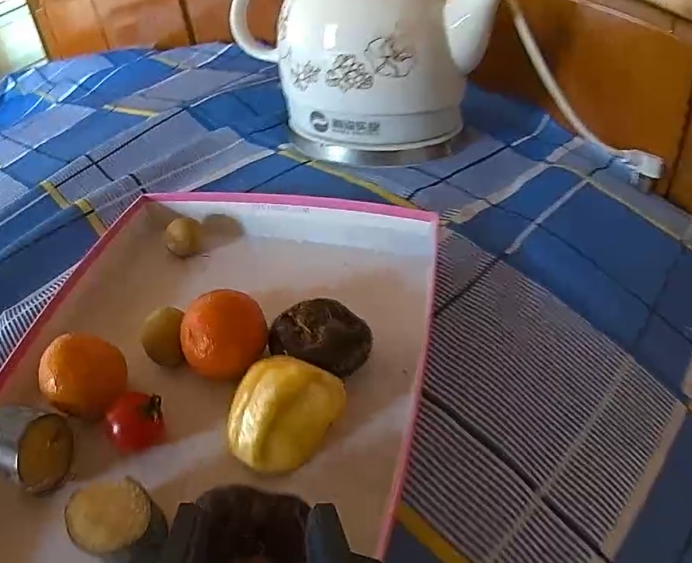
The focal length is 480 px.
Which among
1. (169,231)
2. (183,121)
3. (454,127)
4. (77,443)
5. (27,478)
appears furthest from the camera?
(183,121)

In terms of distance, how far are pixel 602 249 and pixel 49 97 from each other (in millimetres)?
792

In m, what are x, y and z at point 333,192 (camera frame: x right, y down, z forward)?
(-0.007, -0.063, 0.337)

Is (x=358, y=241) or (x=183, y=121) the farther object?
(x=183, y=121)

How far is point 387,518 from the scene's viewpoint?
0.465 feet

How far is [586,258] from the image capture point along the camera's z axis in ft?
0.941

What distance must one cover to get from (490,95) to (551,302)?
30.1 cm

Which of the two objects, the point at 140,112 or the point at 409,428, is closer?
the point at 409,428

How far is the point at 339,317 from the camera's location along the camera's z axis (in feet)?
0.685

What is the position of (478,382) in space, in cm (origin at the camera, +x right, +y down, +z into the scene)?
(6.3, 4.5, 21.6)

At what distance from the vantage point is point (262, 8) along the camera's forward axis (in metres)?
0.622

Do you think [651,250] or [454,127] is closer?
[651,250]

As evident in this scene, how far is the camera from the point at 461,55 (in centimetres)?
32.8

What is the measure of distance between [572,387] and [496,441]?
5.6 centimetres

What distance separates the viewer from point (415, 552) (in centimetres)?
15.7

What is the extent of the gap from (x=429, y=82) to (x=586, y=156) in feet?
0.571

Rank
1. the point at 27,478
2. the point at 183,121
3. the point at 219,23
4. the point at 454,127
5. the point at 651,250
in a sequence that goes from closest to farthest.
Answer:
the point at 27,478 → the point at 651,250 → the point at 454,127 → the point at 183,121 → the point at 219,23

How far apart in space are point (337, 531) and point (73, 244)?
0.976 feet

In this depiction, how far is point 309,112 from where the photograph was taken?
364 millimetres

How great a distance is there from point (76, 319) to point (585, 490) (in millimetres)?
273

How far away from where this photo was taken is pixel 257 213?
28.7 cm

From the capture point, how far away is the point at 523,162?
0.382m

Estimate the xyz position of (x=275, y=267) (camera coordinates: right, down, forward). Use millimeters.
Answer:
(-40, -8, 273)
